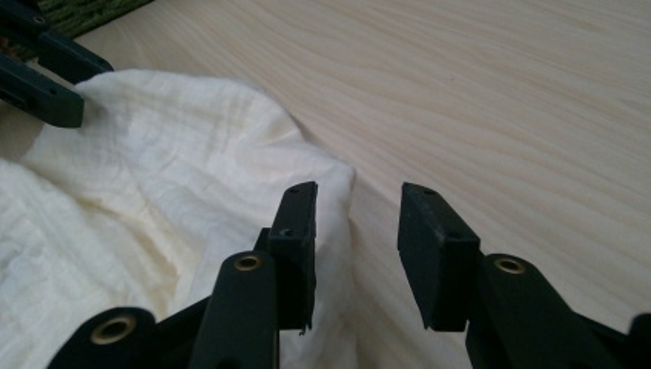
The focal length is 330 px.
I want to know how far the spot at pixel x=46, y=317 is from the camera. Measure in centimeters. 15.1 centimeters
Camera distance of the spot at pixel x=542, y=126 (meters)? 0.176 meters
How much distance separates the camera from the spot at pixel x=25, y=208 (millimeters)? 174 millimeters
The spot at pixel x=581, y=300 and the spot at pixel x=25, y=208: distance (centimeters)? 26.2 centimeters
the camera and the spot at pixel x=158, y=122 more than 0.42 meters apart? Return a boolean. False
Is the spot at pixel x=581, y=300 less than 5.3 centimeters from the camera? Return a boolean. False
